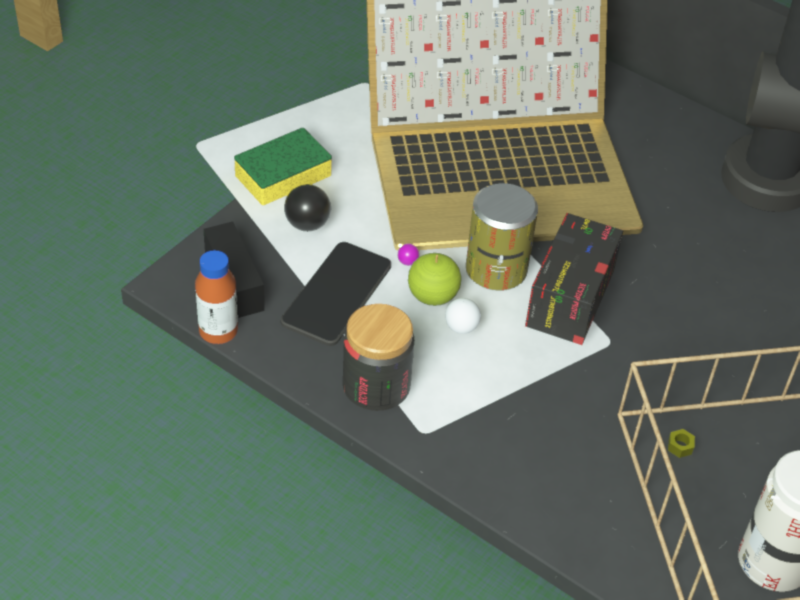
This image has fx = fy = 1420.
**Tell which is farther away: the spot at pixel (23, 508) or the sponge at (282, 165). Reply in plain English.**
Ranking the spot at pixel (23, 508) and the sponge at (282, 165) by depth, the farther comes out as the spot at pixel (23, 508).

**Tell which is farther away: the ball at (408, 254) or the spot at pixel (1, 72). Reply in plain English.**
Ranking the ball at (408, 254) and the spot at pixel (1, 72) by depth, the farther comes out as the spot at pixel (1, 72).

**Tell which is farther away: the spot at pixel (207, 425) or the spot at pixel (529, 21). Reply in plain English.**
Ranking the spot at pixel (207, 425) and the spot at pixel (529, 21) by depth, the farther comes out as the spot at pixel (207, 425).

**Tell which is farther away: the jar at (378, 357) or the spot at pixel (120, 254). Reply in plain English.**
Ranking the jar at (378, 357) and the spot at pixel (120, 254) by depth, the farther comes out as the spot at pixel (120, 254).

**Tell which is farther away: the block at (238, 267) or the spot at pixel (75, 455). Reply in plain English.**
Ranking the block at (238, 267) and the spot at pixel (75, 455) by depth, the farther comes out as the spot at pixel (75, 455).

